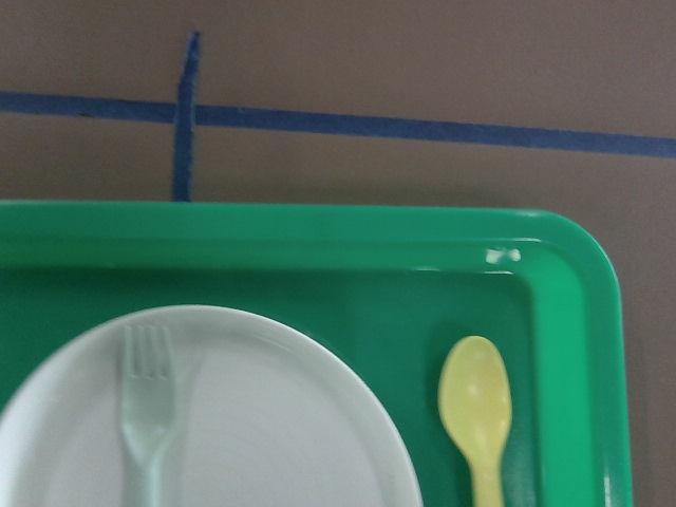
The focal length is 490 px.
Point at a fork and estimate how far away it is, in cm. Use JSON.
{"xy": [149, 421], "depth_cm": 21.4}
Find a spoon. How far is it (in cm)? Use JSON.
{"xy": [475, 400], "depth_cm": 22.6}
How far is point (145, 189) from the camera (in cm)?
23.3
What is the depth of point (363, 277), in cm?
23.1
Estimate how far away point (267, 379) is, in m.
0.221
